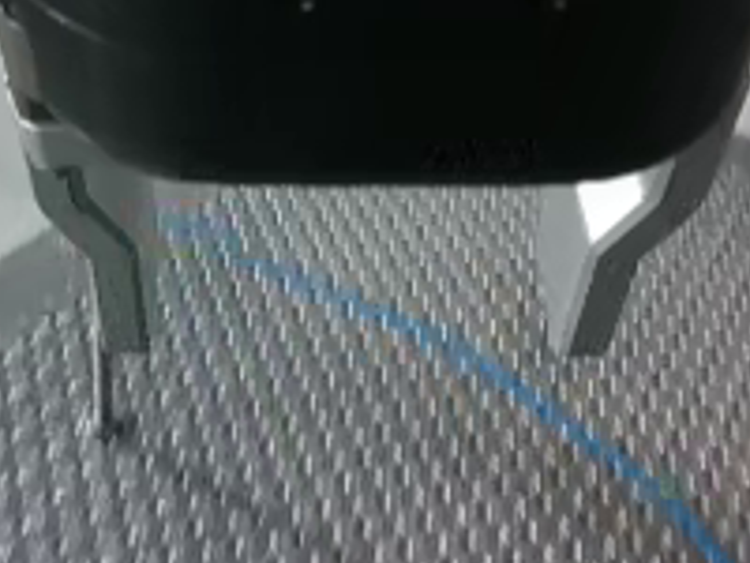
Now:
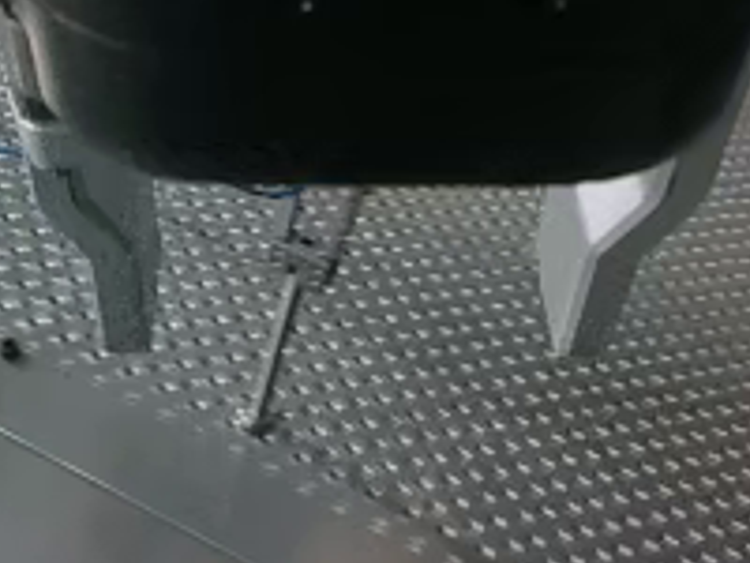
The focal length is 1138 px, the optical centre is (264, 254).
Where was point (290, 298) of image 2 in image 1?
out of view
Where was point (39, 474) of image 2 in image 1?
out of view
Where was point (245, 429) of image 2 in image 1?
out of view
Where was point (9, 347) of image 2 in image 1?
out of view
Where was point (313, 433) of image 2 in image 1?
out of view
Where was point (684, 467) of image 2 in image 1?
out of view
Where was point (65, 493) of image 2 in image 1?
out of view
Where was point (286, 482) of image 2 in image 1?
out of view
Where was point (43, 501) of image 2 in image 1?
out of view
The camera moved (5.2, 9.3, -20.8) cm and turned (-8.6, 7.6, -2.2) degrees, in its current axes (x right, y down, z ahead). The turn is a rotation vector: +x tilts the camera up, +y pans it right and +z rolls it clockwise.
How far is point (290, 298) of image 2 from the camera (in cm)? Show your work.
Match in image 1: out of view, so can't triangulate
Depth by eye ≈ 52.2 cm
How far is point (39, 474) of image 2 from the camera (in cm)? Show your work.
Match in image 1: out of view, so can't triangulate
Depth by eye ≈ 53.3 cm
